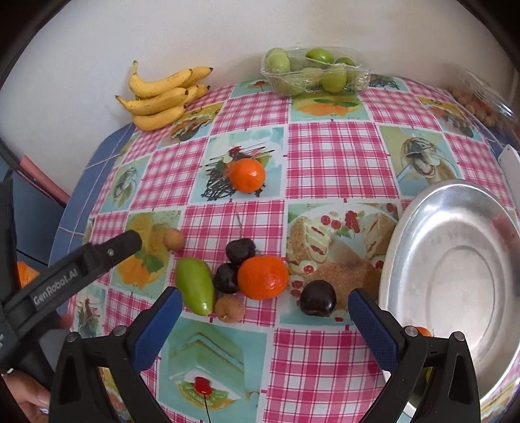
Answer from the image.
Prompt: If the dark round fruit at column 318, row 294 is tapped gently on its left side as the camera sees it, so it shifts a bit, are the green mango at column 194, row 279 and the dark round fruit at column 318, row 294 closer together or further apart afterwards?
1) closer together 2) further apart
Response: 2

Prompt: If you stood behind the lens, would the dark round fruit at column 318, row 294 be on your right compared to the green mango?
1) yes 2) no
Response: 1

